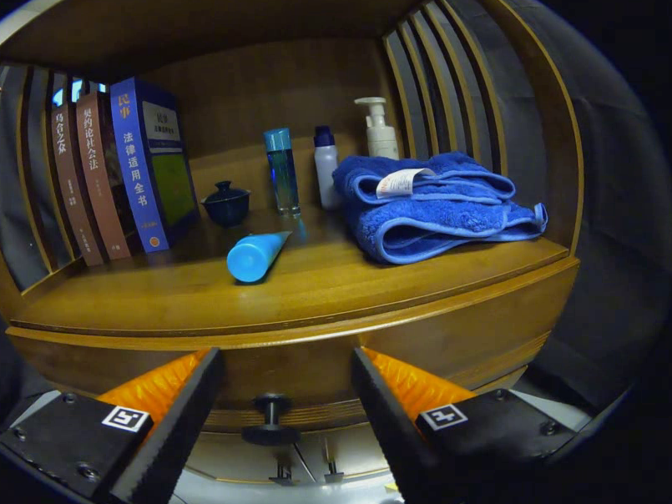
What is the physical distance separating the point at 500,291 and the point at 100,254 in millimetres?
436

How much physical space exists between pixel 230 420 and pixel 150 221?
0.293m

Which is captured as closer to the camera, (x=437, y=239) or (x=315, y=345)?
(x=315, y=345)

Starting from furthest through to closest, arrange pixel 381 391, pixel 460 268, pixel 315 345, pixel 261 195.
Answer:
pixel 261 195, pixel 460 268, pixel 315 345, pixel 381 391

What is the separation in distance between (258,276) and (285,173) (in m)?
0.240

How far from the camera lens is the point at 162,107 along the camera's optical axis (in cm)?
30.7

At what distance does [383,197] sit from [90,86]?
1.772 ft

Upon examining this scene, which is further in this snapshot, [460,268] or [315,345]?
[460,268]

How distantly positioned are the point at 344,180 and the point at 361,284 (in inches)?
4.64

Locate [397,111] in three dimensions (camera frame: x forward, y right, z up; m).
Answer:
(0.444, 0.129, 0.299)

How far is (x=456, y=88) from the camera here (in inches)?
10.61

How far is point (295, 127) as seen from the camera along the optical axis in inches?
17.36

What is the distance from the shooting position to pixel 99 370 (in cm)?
11.9

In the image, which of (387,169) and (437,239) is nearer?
(437,239)

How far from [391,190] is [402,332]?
12.2cm

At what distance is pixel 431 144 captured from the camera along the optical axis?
38.1cm

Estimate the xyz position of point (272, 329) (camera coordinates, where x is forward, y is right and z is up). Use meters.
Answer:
(0.144, -0.034, -0.050)

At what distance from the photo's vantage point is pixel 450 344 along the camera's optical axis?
15.0 centimetres

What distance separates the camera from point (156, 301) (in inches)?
6.76

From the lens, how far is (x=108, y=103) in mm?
218

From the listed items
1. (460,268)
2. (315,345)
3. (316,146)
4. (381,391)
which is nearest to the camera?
(381,391)

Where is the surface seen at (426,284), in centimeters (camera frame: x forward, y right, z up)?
(16.6, 5.8, -2.3)

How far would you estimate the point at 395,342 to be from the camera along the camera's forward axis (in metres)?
0.143
